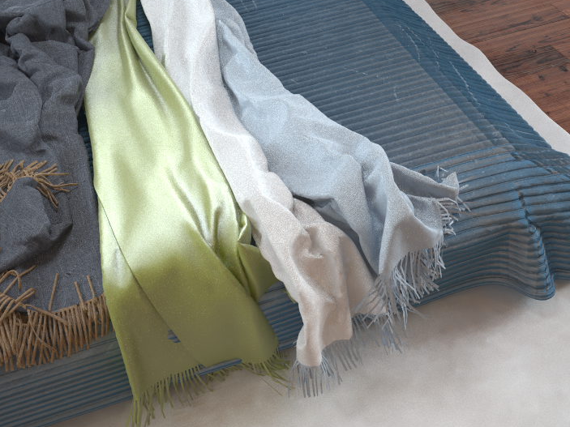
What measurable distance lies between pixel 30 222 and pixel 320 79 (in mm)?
832

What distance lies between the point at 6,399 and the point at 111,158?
0.53 meters

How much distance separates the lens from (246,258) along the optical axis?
1.39 meters

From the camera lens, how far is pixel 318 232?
140cm

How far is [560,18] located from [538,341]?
1487mm

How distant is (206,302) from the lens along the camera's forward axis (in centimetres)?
143

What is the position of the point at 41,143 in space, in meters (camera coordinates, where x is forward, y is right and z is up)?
(1.67, -0.57, 0.17)

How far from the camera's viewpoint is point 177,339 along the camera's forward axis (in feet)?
4.82

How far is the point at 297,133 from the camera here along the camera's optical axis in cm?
157

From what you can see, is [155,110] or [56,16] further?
[56,16]

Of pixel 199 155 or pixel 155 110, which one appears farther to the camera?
pixel 155 110

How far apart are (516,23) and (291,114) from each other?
1.35 metres

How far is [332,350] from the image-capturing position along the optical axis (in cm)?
145

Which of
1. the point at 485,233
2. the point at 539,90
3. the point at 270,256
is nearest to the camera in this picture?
the point at 270,256

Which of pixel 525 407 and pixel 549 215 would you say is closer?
pixel 525 407

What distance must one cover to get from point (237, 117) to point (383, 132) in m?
0.37

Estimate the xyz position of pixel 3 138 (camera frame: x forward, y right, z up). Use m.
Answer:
(1.67, -0.66, 0.18)

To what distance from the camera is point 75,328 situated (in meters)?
1.42

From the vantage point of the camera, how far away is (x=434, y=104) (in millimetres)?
1737

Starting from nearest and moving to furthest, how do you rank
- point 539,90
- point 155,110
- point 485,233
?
1. point 485,233
2. point 155,110
3. point 539,90

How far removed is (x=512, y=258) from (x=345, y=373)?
44 cm

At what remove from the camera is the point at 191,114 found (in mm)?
1690

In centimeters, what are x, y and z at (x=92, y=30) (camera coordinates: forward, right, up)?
(208, -58, 55)
